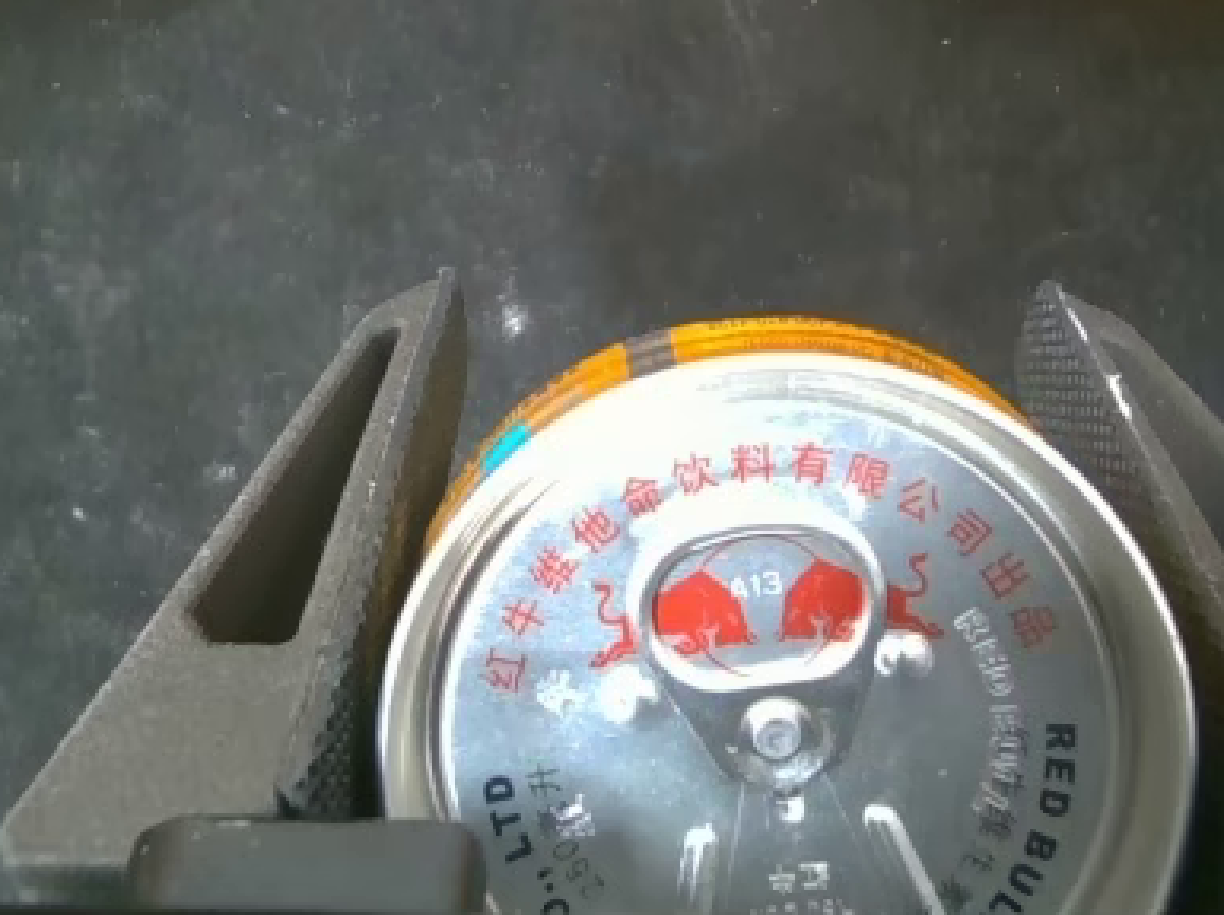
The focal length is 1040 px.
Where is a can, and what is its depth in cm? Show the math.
Position in the image: (786, 681)
Opposite edges: (402, 619), (1171, 619)
Size in pixels = 1171 - 402 = 769 px
Actual size: about 6.1 cm
Depth = focal length * actual size / size in pixels = 1040 * 6.1 / 769 = 8.2 cm
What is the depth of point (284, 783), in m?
0.071
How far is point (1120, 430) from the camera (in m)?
0.101
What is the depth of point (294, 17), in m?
0.160
